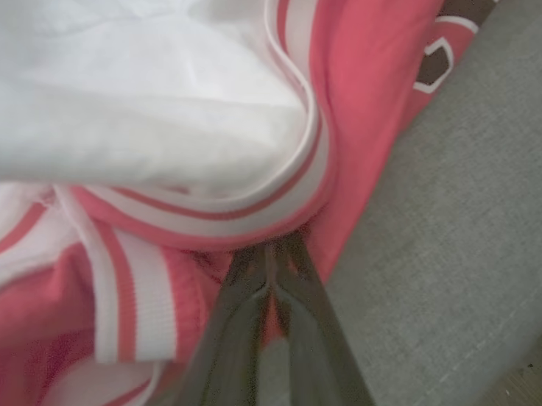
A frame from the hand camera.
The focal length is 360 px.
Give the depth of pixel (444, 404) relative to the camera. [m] 0.132 meters.
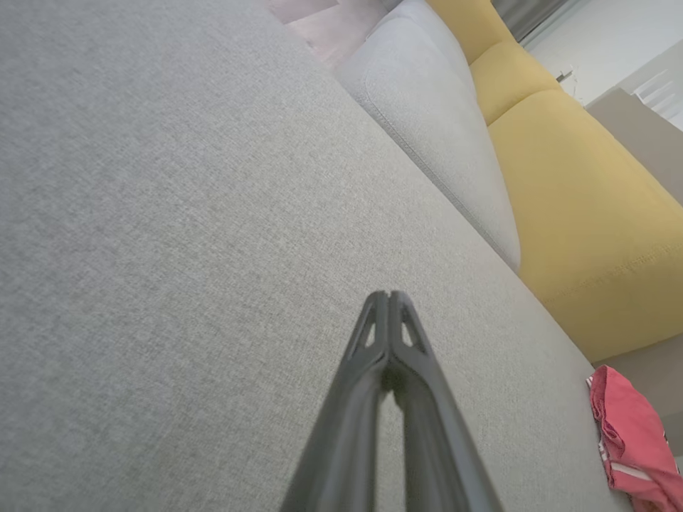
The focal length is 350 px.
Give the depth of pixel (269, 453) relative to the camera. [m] 0.163 meters.
